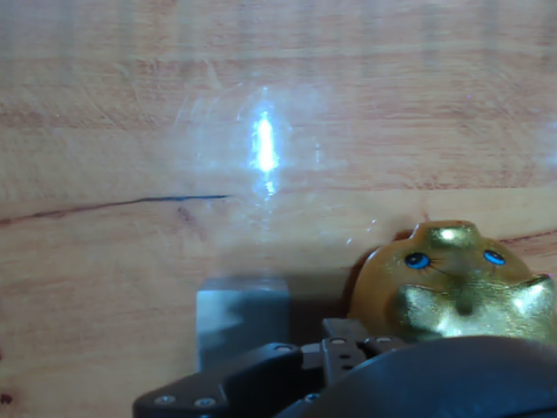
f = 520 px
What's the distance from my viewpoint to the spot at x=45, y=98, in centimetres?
38.9 centimetres.
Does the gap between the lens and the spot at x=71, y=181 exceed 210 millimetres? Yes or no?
Yes.
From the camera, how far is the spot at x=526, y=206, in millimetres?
406 millimetres.
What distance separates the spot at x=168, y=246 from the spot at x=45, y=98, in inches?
5.7 inches.
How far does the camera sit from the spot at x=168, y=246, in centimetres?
39.4 centimetres.
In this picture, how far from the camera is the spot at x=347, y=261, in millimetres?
401 millimetres.
